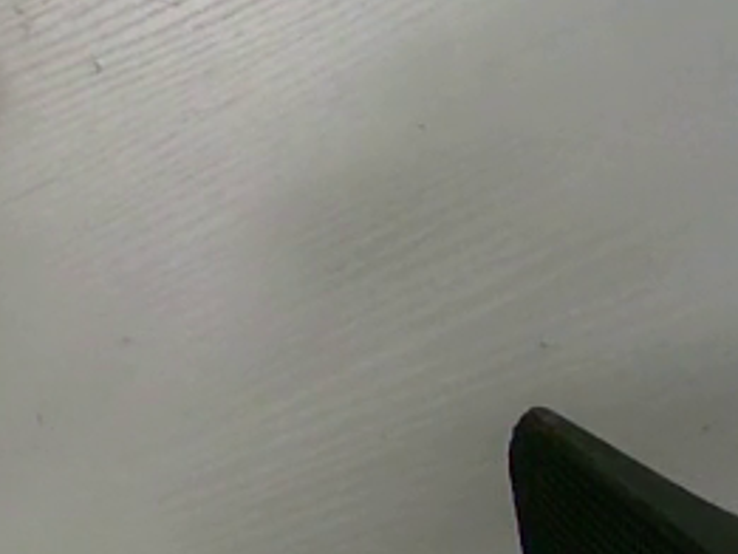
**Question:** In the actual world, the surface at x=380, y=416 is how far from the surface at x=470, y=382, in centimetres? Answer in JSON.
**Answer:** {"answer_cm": 2.7}

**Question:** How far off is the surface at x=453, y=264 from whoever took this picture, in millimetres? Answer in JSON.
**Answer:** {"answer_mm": 313}

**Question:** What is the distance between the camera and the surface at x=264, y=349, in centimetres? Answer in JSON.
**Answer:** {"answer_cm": 31.9}

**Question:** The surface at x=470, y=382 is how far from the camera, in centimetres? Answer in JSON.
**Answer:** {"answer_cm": 31.7}

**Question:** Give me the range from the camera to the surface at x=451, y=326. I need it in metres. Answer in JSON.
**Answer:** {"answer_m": 0.315}

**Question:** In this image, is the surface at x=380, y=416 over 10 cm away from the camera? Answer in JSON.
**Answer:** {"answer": true}

